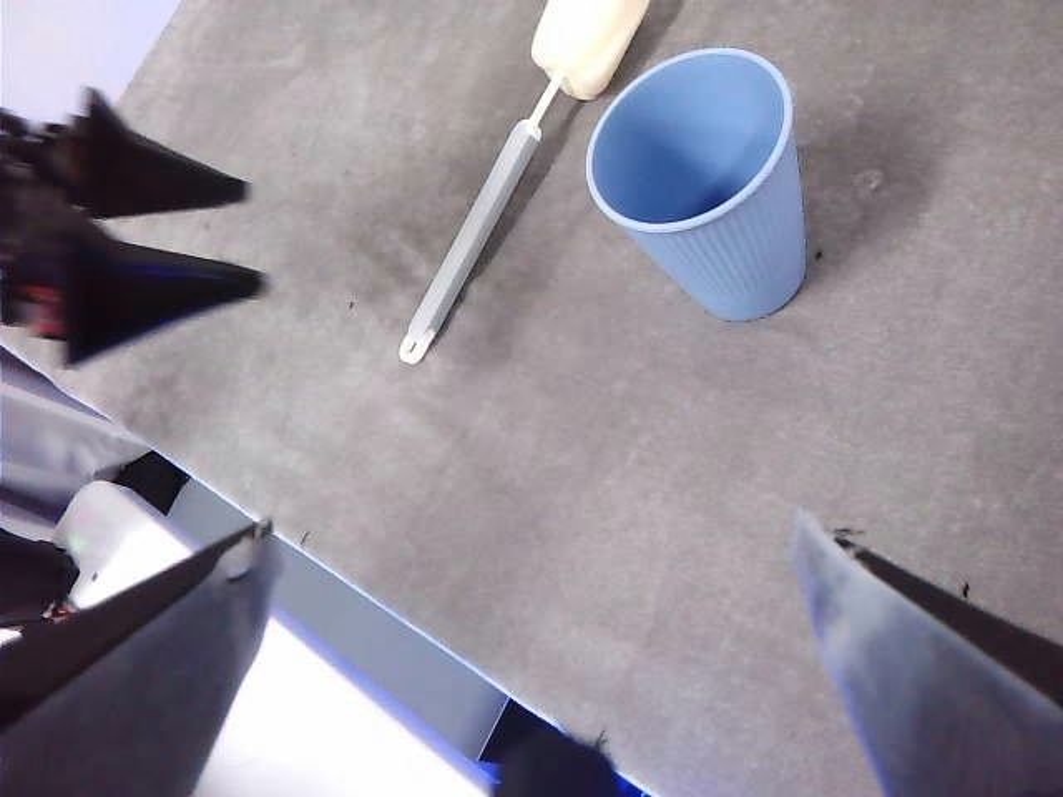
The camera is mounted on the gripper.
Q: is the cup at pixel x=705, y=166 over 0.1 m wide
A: no
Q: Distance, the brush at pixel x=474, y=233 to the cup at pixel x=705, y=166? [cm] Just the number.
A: 16.4
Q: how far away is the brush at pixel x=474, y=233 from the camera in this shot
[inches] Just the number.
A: 18.4
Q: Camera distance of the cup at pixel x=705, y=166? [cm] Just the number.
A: 35.5
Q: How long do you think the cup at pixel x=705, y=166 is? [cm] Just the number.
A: 11.6
